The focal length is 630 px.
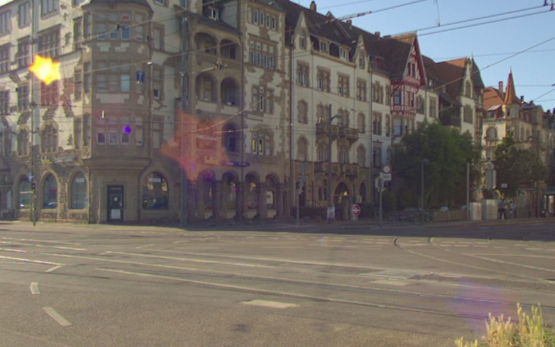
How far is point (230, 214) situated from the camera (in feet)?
171

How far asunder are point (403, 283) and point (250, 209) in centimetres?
4321

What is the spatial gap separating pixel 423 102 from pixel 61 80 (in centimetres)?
4763

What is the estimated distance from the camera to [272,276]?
1367 centimetres

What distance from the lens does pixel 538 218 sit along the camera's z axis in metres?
64.5

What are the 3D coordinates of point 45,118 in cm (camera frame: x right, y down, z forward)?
(-1843, -426, 4945)

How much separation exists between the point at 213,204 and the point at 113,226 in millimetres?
7901

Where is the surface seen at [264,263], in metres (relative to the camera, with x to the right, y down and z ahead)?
(-0.37, 2.39, 17.11)

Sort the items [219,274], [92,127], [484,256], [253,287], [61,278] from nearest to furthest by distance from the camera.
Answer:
1. [253,287]
2. [61,278]
3. [219,274]
4. [484,256]
5. [92,127]

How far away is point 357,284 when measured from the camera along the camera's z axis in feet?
39.6

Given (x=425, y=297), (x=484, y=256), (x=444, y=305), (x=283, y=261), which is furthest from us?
(x=484, y=256)

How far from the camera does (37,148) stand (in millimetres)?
50128

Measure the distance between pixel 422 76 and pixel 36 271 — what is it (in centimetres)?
6670

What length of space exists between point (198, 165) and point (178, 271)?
1275 inches

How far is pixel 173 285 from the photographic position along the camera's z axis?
39.2 ft

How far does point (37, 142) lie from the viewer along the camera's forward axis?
165ft

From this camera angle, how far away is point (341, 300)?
33.0ft

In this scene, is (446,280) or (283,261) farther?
(283,261)

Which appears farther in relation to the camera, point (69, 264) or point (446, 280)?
point (69, 264)

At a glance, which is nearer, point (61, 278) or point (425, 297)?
point (425, 297)

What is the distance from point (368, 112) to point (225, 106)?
80.2ft

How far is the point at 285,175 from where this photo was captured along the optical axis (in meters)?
57.6

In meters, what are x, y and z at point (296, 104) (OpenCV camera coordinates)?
(1.76, -6.33, 59.39)
